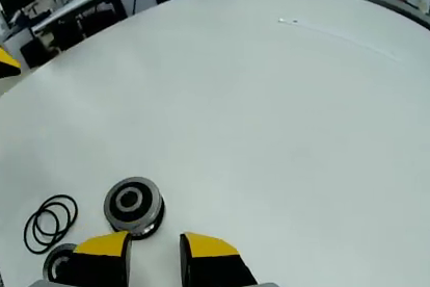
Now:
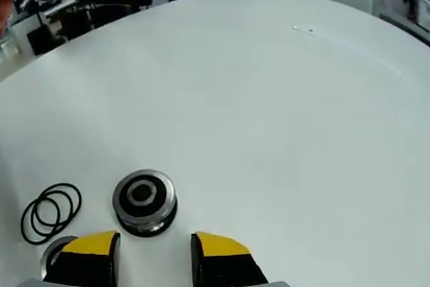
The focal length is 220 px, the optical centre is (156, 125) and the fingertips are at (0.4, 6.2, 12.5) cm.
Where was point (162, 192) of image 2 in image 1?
[148, 198]
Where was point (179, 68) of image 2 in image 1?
[165, 73]
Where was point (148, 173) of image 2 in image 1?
[134, 180]
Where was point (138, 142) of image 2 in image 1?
[128, 149]
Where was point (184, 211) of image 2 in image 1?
[173, 213]
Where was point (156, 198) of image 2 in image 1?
[142, 203]
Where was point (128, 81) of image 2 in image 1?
[116, 91]
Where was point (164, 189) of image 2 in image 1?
[150, 194]
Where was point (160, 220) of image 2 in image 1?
[148, 223]
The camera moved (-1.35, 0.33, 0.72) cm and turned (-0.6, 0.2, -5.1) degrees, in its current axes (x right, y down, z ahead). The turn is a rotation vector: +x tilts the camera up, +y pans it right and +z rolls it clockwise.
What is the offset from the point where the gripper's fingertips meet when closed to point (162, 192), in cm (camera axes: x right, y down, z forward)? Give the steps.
Match in image 1: (148, 198)
Lens distortion: small
With the camera's turn undone = (148, 198) rotated by (0.6, -0.2, 5.1) degrees = (141, 194)
Parallax in x = 141 - 162 = -21 px
Pixels from centre = 141 - 156 = -15 px
Depth = (focal length × move right - pixels from centre × move ahead) / parallax = (220 × (-1.35) - (-15) × 0.72) / (-21) = (-297 - (-10.8)) / (-21) = -286.2 / (-21) = 13.6 cm
Right of the camera ≈ 0.4 cm
Down from the camera ≈ 4.3 cm
Offset = (right, down, depth) - fingertips = (0.4, 4.3, 13.6) - (0.4, 6.2, 12.5) = (0.0, -1.9, 1.1) cm
Between the fingers? no
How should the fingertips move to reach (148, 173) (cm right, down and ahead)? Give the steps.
Match in image 1: (134, 180)
Lens distortion: small
With the camera's turn undone = (134, 180) rotated by (0.6, -0.2, 5.1) degrees = (129, 175)
Parallax in x = 129 - 148 = -19 px
Pixels from centre = 129 - 156 = -27 px
Depth = (focal length × move right - pixels from centre × move ahead) / parallax = (220 × (-1.35) - (-27) × 0.72) / (-19) = (-297 - (-19.44)) / (-19) = -277.56 / (-19) = 14.6 cm
Right of the camera = (x - centre x) × depth / focal length = (148 - 156) × 14.6 / 220 = -0.5 cm
Down from the camera = (y - centre y) × depth / focal length = (173 - 125) × 14.6 / 220 = 3.2 cm
Offset = (right, down, depth) - fingertips = (-0.5, 3.2, 14.6) - (0.4, 6.2, 12.5) = (-0.9, -3.0, 2.1) cm
Between the fingers? no
